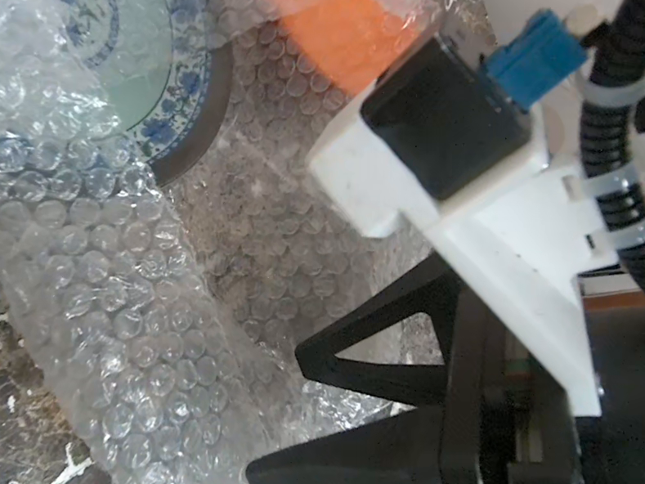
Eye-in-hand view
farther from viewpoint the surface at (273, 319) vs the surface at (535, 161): The surface at (273, 319).
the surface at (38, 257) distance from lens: 6.2 inches.
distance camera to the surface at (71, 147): 6.6 inches.
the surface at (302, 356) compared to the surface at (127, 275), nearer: The surface at (127, 275).
